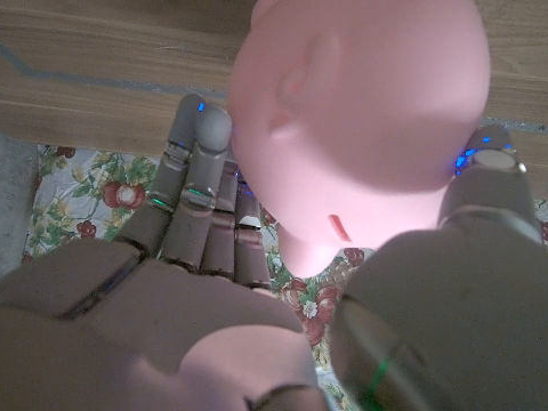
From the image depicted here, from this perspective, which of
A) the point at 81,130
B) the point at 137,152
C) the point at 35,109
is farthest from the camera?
the point at 137,152

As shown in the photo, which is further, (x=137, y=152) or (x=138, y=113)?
(x=137, y=152)

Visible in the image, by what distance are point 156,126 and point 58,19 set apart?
0.600 feet

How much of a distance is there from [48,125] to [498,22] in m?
0.597

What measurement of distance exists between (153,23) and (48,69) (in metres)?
0.169

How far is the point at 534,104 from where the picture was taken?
0.989 feet

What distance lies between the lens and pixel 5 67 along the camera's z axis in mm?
284

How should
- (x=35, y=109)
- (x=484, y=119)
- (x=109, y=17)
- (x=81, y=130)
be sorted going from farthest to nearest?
(x=81, y=130)
(x=35, y=109)
(x=484, y=119)
(x=109, y=17)

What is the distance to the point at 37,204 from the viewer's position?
519 millimetres

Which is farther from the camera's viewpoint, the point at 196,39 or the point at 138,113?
the point at 138,113

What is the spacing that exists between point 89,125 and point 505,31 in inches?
20.65

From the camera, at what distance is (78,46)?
24.8 cm

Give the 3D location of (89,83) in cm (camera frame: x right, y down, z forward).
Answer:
(-23.0, -14.0, 30.7)

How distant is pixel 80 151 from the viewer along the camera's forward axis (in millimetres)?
541

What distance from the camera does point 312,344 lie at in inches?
20.33

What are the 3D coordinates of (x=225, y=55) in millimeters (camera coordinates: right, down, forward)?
(-48, -136, 252)

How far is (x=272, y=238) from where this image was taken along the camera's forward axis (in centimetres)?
54.9

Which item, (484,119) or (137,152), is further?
(137,152)

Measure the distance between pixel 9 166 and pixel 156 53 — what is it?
498 millimetres

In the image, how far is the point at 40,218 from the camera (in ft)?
1.690

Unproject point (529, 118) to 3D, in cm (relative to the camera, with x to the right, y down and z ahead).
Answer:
(29.7, -9.4, 32.7)

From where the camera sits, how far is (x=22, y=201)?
52.7 cm

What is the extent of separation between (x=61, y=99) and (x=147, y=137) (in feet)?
0.420
